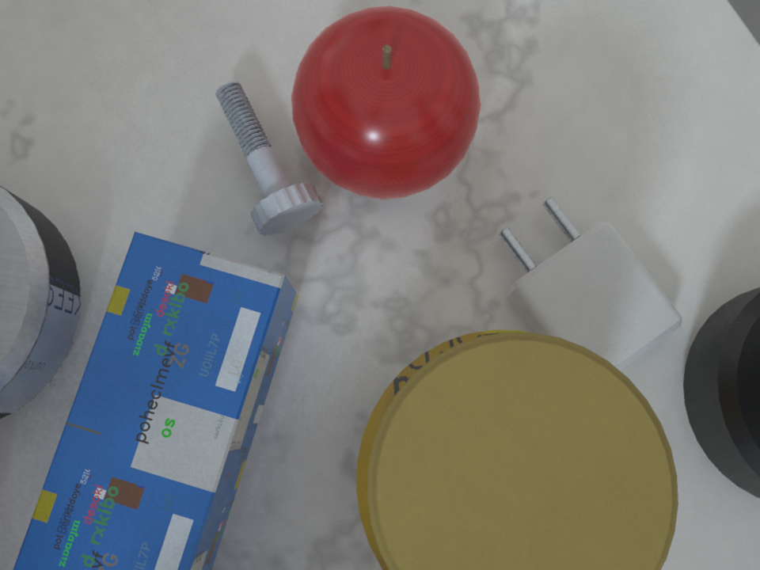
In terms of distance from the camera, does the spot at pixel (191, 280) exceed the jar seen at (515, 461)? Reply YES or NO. YES.
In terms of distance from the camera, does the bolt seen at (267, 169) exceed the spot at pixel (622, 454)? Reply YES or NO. YES.
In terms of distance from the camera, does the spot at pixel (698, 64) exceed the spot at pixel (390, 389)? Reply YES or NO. YES.
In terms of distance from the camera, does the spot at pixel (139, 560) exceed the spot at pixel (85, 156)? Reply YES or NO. NO.
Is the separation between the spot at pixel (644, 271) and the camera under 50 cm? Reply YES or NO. YES.
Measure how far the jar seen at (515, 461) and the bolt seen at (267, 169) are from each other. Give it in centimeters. 14.8 cm.
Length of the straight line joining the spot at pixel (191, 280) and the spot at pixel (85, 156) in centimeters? 8.4 cm.
